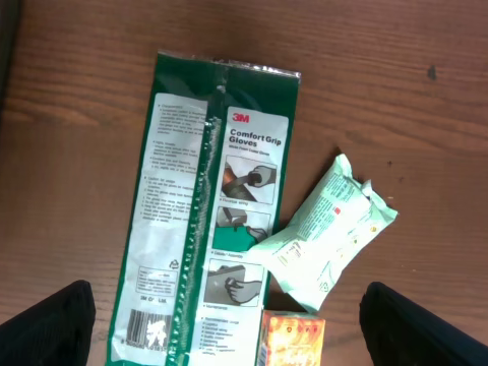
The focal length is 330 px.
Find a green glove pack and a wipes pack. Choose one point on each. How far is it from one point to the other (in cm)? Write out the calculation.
Green glove pack: at (201, 193), depth ~ 29.4 cm
Wipes pack: at (329, 234), depth ~ 28.5 cm
Difference in the image plane ~ 11.6 cm
Depth difference = 29.4 - 28.5 = 0.9 cm
Straight-line distance = sqrt(difference in the image plane**2 + depth difference**2) = sqrt(11.6**2 + 0.9**2) = 11.6 cm
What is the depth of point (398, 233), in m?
0.325
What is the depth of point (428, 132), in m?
0.335
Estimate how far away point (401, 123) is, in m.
0.333
